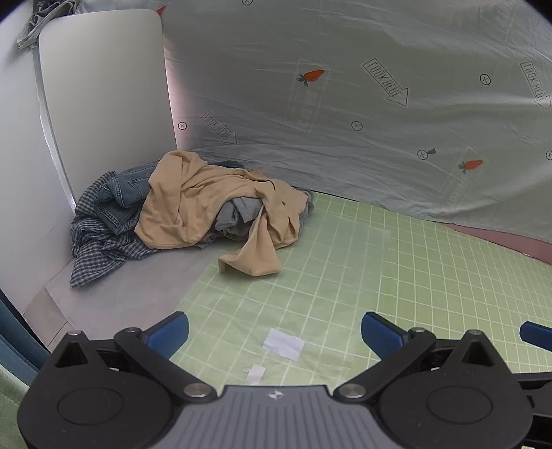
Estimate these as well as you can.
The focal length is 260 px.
### What is the direct line distance between point x=111, y=116 and point x=243, y=316 (mm)? No need to be exact.
About 553 mm.

### Check whether point x=187, y=61 lies at a greater depth than point x=447, y=83.
Yes.

### Quick sanity check: point x=234, y=210 more than 1000 mm out from the camera?
No.

